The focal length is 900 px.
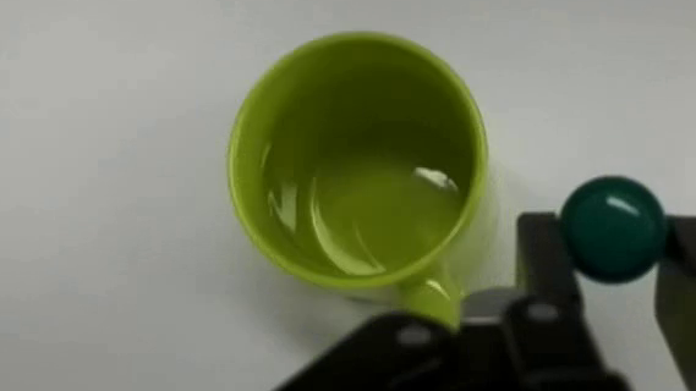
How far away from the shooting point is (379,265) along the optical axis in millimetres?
366

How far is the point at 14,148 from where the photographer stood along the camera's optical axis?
0.419 m

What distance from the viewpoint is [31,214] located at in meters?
0.411

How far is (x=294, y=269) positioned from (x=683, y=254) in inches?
6.13

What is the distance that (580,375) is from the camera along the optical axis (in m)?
0.105

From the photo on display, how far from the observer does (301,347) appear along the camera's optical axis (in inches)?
14.75

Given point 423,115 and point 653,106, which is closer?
point 423,115

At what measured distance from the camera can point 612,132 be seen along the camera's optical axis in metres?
0.364

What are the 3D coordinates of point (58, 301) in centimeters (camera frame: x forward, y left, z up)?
(40.0, 12.1, -4.5)

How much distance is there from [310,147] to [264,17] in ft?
0.321

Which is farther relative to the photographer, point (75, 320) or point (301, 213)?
point (75, 320)

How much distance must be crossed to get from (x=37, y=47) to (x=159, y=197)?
0.095 meters

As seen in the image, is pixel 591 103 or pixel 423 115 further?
pixel 591 103

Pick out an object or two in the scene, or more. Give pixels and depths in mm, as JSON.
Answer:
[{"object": "cup", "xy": [366, 93], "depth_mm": 322}]

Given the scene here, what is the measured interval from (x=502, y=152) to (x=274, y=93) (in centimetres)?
12.4

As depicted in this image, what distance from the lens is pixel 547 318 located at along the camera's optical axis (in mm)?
124

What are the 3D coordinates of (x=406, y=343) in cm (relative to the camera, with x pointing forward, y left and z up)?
(11.8, -0.8, -1.9)

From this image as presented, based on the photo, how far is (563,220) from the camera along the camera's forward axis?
16.7cm
